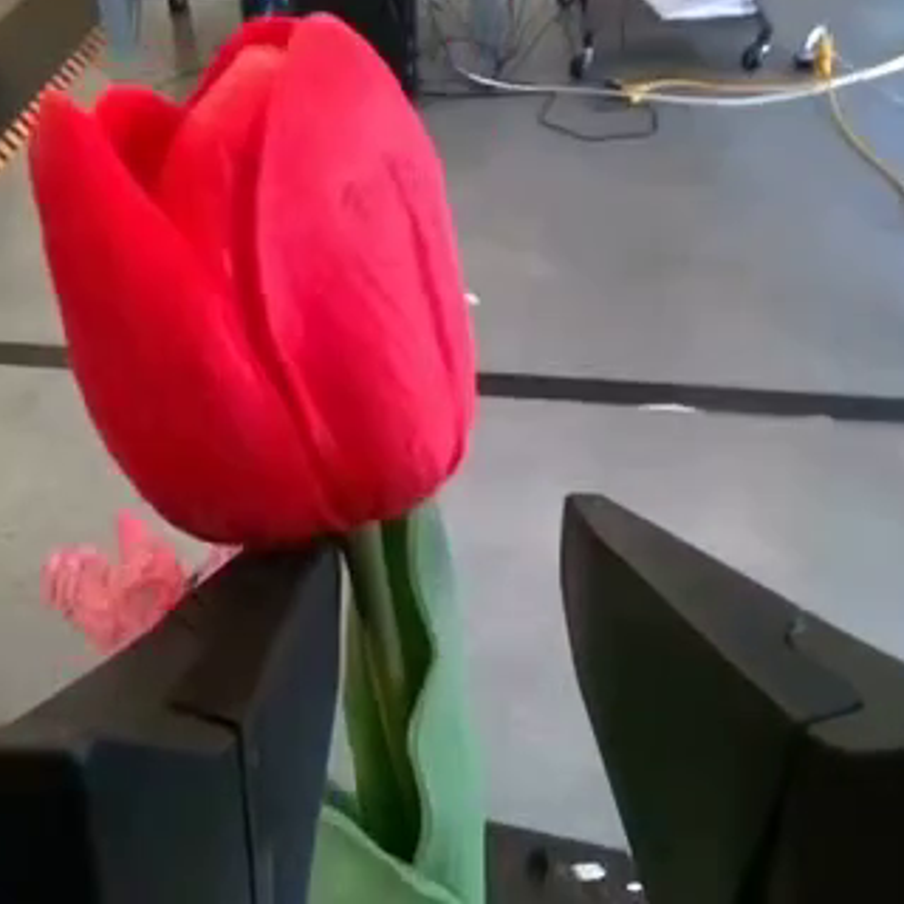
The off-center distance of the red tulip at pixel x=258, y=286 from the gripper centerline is 1.9 cm left.
